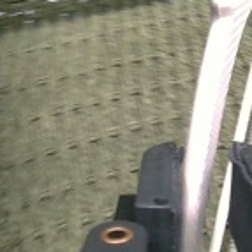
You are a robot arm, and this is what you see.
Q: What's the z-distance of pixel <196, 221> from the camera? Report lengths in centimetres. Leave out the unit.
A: 8.5
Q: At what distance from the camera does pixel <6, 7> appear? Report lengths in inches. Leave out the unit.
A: 11.0
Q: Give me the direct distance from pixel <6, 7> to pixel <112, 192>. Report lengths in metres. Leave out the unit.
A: 0.154
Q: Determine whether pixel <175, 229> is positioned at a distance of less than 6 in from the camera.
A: Yep
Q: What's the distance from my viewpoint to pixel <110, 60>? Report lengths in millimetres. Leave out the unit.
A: 266
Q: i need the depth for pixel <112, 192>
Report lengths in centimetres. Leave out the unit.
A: 21.5
